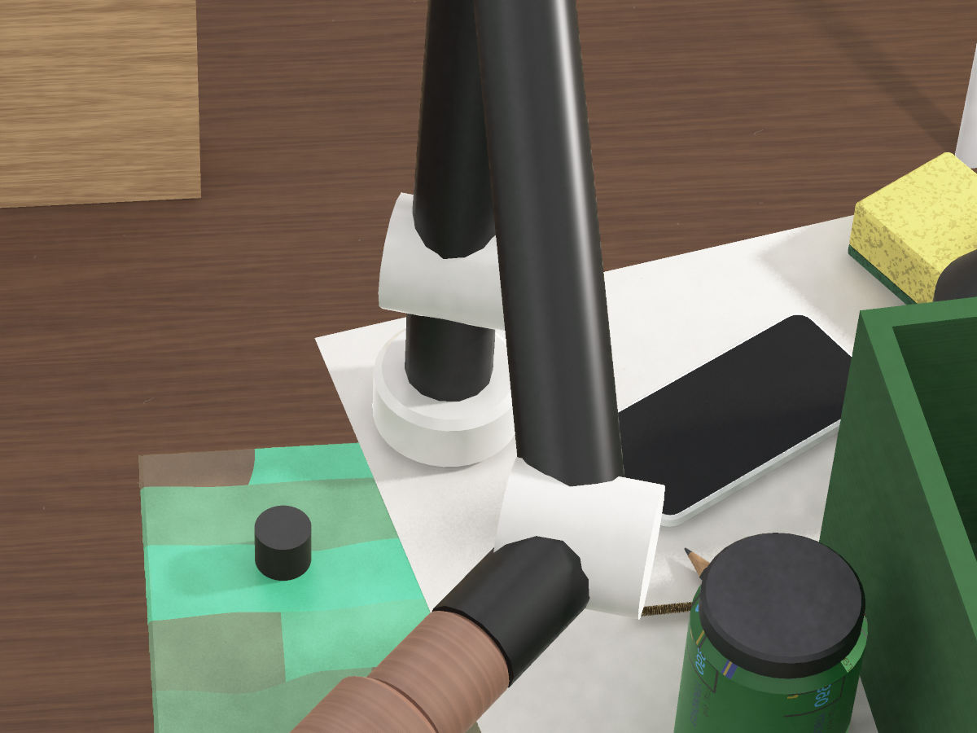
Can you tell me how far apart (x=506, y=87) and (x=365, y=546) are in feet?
1.079

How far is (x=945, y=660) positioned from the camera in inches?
60.03

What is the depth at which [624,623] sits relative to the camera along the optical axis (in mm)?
1688

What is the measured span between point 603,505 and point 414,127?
181.4 centimetres

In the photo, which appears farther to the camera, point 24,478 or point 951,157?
point 24,478

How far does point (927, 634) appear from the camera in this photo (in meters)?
1.548

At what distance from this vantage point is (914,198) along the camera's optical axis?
183.3cm

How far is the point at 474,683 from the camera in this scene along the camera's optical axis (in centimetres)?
138.2

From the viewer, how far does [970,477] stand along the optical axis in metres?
1.686

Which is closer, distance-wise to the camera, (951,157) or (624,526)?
(624,526)

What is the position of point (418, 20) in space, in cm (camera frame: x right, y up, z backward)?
(-6.5, 32.2, -330.5)

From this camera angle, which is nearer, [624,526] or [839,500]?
[624,526]

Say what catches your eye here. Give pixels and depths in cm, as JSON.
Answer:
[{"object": "jar", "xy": [773, 640], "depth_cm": 152.4}]

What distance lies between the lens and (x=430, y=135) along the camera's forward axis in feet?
5.327

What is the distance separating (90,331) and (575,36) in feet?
5.257

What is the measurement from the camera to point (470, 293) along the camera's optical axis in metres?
1.662

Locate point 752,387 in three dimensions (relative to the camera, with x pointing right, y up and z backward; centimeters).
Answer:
(13.3, -1.0, -178.0)

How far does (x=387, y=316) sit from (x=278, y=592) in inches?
53.99
